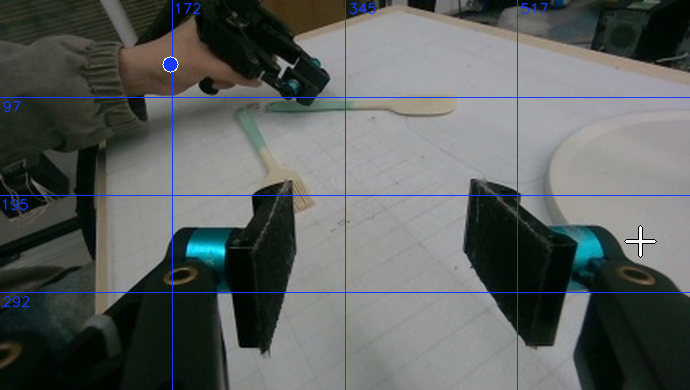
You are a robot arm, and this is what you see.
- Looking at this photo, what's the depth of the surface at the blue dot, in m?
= 0.354
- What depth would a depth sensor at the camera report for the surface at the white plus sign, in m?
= 0.195
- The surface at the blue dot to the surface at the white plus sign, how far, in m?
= 0.407
